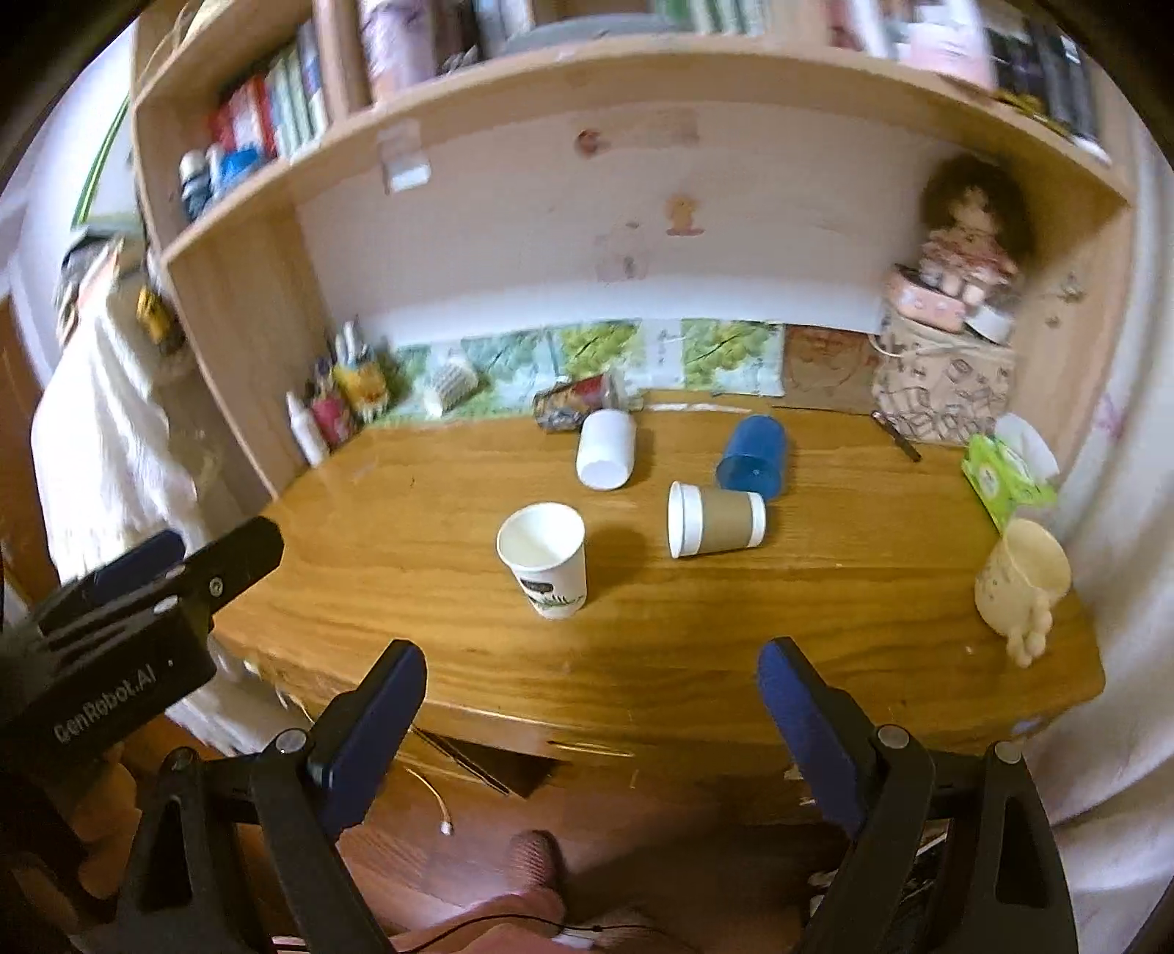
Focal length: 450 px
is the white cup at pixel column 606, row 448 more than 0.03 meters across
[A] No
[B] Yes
B

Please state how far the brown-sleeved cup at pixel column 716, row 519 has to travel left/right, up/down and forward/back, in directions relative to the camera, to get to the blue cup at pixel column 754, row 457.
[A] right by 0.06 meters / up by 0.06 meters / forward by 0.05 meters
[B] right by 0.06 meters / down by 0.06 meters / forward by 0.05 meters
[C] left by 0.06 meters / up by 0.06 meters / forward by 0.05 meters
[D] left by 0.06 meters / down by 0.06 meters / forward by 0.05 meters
A

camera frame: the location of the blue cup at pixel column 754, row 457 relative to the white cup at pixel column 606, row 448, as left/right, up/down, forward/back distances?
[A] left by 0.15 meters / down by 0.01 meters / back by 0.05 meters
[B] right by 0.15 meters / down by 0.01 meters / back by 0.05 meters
B

